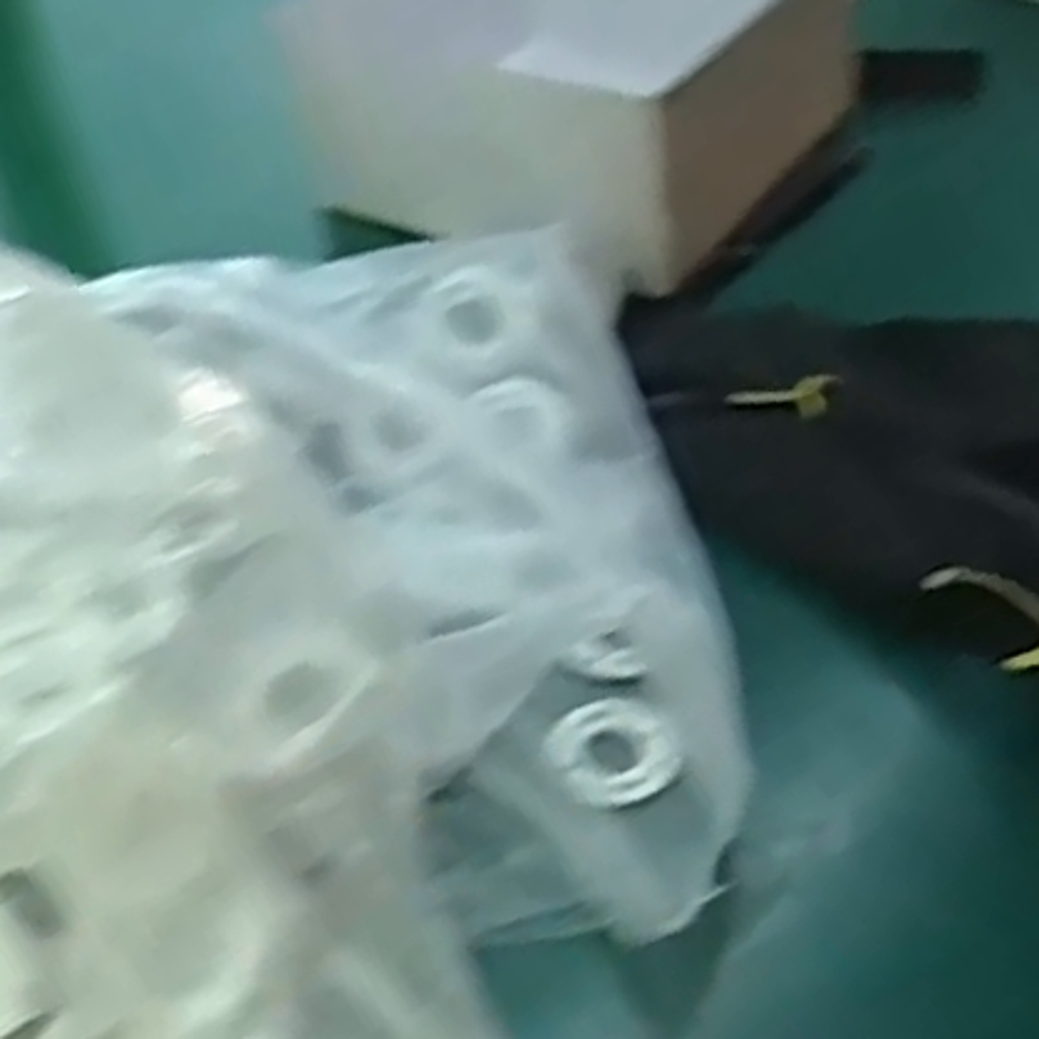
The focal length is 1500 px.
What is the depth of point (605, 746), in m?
0.511
